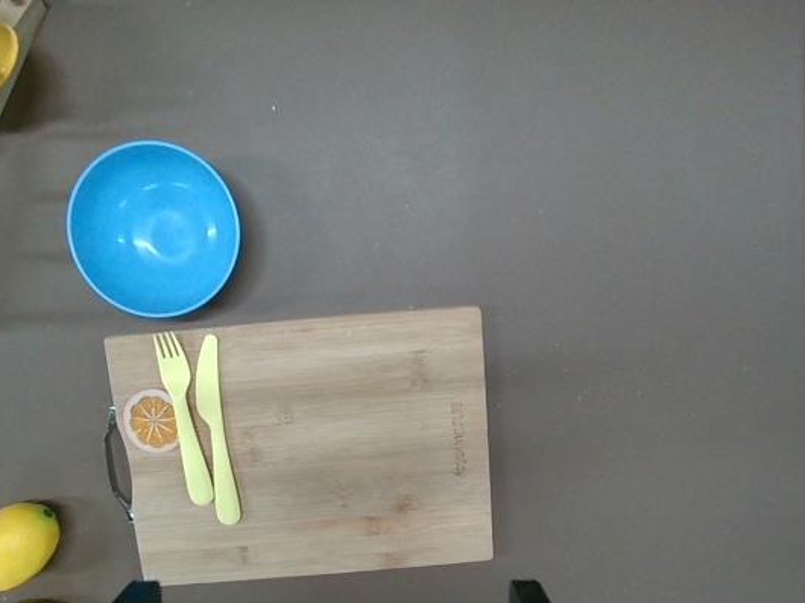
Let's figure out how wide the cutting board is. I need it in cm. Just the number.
32.4
